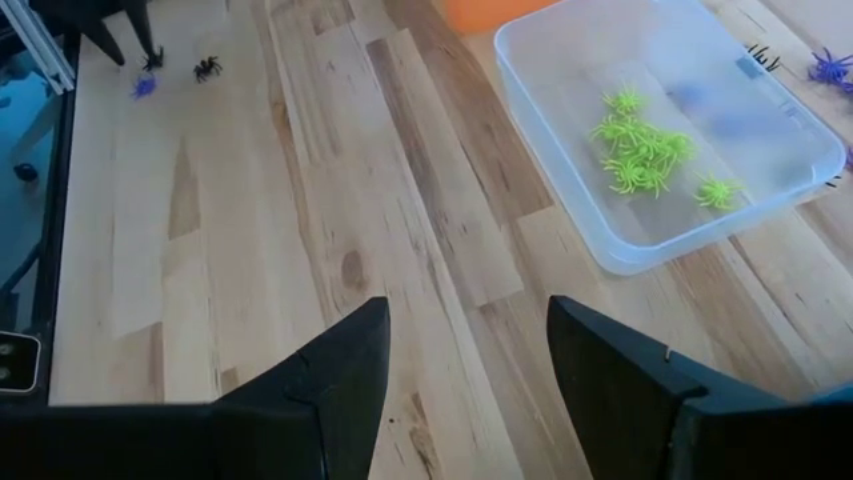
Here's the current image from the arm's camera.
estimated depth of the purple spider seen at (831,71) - 307 millimeters
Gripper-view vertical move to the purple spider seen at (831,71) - Up
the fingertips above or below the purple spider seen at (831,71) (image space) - Below
